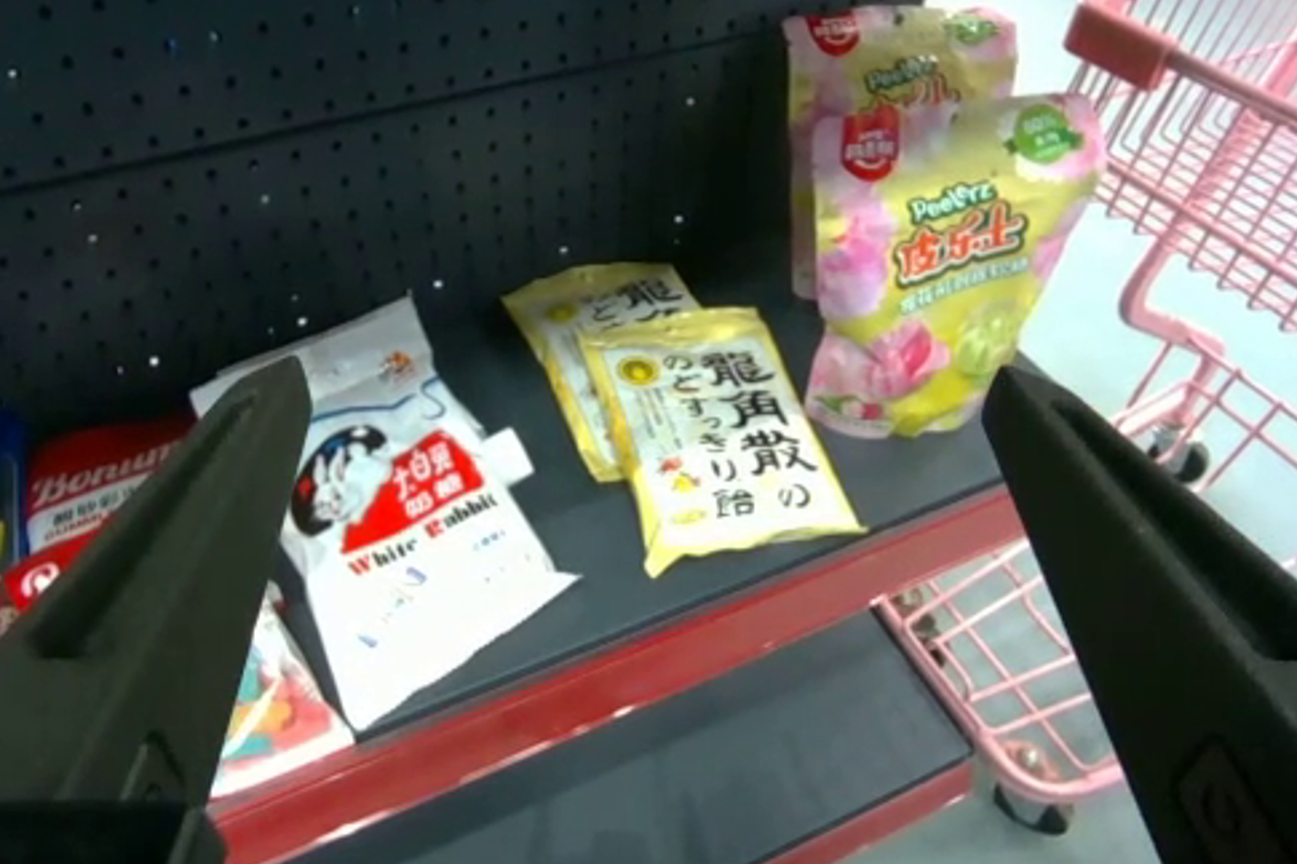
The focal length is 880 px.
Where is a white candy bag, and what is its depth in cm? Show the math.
Location: (407, 536)
Endpoints: (292, 558), (487, 447)
Size in pixels = sqrt((487 - 292)**2 + (558 - 447)**2) = 224 px
True size ~ 12.2 cm
Depth = focal length * true size / size in pixels = 880 * 12.2 / 224 = 47.9 cm
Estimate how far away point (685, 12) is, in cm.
55.2
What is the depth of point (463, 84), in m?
0.525
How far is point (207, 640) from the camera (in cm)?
9.2
